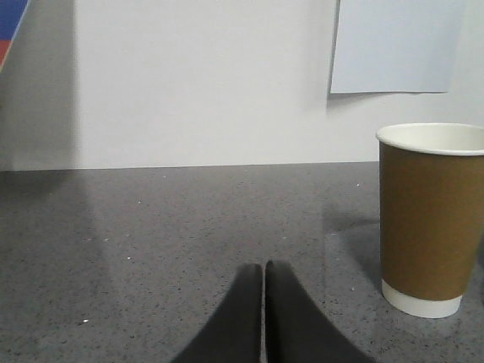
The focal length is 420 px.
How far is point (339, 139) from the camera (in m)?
0.686
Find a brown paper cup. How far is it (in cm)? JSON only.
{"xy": [437, 168], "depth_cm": 26.4}
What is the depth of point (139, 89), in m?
0.636
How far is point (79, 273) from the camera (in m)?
0.366
